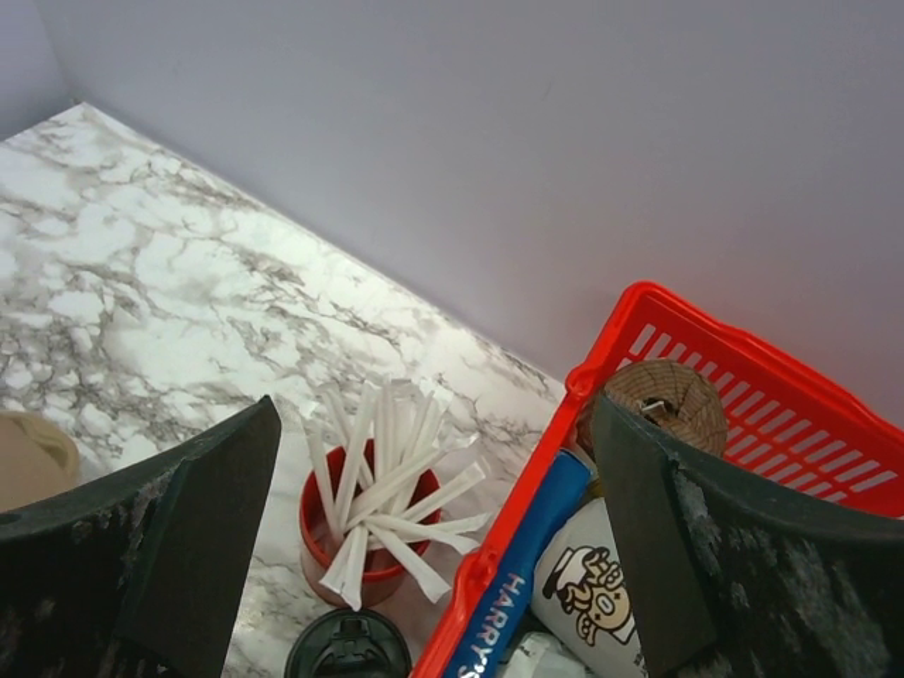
**How much lateral travel brings the tool tip in line with the black lid?
(A) 3 inches left
(B) 3 inches right**
(A) 3 inches left

